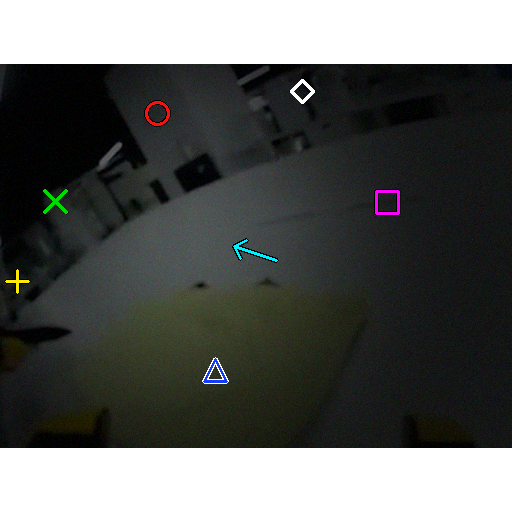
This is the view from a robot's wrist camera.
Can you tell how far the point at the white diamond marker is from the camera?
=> Looks like 2.21 metres.
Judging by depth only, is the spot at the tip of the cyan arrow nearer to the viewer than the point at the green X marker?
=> yes
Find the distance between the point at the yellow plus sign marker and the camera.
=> It's 4.35 metres away.
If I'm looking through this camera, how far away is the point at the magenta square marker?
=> I'd estimate 0.38 metres.
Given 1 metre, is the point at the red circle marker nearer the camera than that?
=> no
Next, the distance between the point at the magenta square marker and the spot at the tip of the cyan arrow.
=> 0.26 metres
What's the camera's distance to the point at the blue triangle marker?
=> 0.24 metres, roughly.
